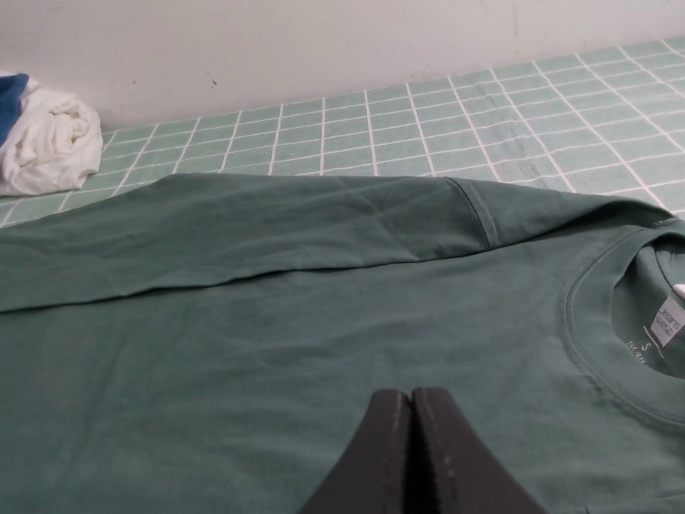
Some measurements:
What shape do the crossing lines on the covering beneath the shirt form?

The crossing lines form four-sided, box-like shapes.

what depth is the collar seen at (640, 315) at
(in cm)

34.2cm

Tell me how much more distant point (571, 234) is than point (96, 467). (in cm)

9.1cm

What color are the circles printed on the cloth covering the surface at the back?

The cloth at the back has a grid of white lines, not circles.

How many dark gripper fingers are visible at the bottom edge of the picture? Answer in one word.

Two

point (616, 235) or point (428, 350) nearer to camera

Point (428, 350)

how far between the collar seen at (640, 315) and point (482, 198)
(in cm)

13.2cm

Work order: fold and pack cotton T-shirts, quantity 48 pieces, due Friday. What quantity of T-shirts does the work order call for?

48 pieces

